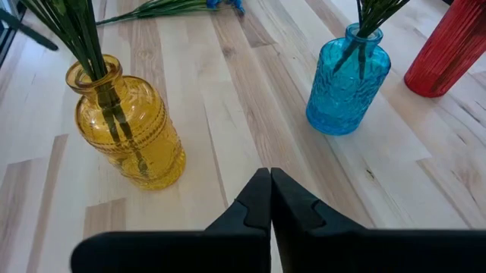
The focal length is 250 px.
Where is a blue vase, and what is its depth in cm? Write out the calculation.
Position in the image: (348, 76)
Opposite edges: (316, 71), (378, 88)
Size in the image = √((378 - 316)² + (88 - 71)²) = 64 px
Real size ≈ 5.9 cm
Distance = focal length · real size / size in the image = 250 · 5.9 / 64 = 23.0 cm
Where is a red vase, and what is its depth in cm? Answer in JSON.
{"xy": [449, 46], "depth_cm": 25.6}
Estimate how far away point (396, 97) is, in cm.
30.4
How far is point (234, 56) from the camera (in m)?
0.358
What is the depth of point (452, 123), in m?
0.279
